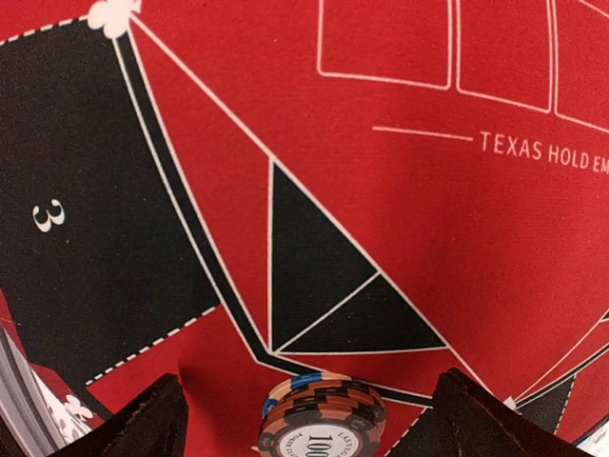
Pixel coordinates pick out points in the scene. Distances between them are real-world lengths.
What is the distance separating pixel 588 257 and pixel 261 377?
0.13m

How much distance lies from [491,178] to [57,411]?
0.21 metres

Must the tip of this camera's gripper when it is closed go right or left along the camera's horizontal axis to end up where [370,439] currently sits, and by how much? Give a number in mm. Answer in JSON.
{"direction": "right", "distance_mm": 19}

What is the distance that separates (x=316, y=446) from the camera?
8.7 centimetres

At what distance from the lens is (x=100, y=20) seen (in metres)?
0.07

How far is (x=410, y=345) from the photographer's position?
0.10 m

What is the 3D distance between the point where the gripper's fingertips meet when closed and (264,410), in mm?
21

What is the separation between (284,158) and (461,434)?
0.301 ft

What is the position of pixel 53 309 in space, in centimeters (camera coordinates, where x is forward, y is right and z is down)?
(8.9, -9.0, 3.0)

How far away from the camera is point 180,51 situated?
0.228 ft

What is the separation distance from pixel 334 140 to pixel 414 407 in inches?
3.94

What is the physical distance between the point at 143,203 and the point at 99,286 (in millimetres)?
33

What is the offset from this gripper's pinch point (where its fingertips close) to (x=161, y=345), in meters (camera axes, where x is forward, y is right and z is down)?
(0.000, -0.048, -0.014)

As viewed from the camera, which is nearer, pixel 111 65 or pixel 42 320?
pixel 111 65

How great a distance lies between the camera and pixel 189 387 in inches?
3.89

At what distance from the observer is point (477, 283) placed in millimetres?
91

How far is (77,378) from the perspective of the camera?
0.324 feet

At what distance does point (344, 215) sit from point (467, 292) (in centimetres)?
4.8

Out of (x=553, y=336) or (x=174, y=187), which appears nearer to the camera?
(x=174, y=187)

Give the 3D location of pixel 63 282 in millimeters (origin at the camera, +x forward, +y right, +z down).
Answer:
(86, -81, 19)

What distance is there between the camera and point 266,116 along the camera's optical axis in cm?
7.5

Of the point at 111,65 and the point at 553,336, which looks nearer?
the point at 111,65

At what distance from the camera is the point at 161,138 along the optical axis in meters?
0.08

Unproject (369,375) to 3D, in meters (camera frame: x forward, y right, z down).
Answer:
(0.099, 0.021, 0.050)
